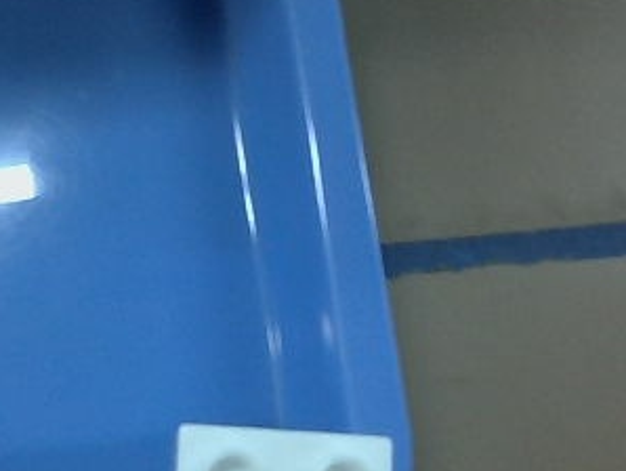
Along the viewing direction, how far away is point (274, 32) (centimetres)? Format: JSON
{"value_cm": 26.1}

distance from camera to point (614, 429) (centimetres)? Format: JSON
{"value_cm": 27.0}

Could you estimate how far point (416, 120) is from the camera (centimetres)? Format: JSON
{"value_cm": 28.7}

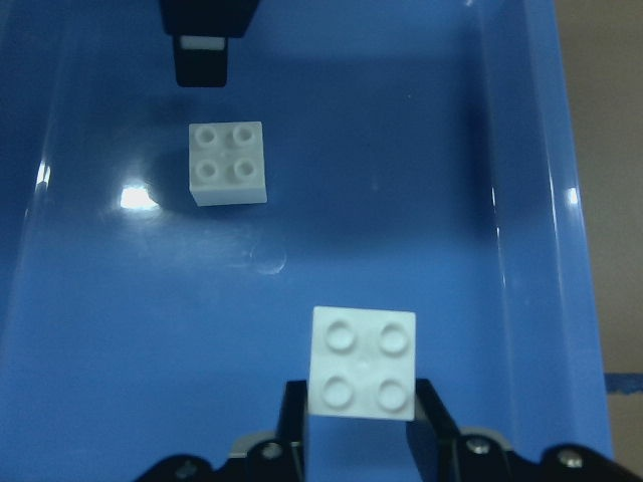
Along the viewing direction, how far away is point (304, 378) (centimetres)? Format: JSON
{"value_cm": 19.9}

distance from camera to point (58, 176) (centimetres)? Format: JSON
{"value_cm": 21.5}

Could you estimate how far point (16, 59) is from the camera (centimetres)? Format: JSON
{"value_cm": 21.0}

